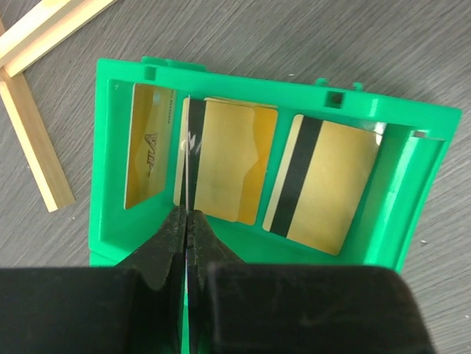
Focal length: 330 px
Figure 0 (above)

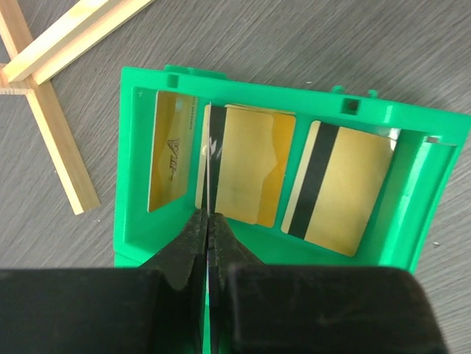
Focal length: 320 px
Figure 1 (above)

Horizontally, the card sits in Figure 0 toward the right.
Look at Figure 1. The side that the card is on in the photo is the right.
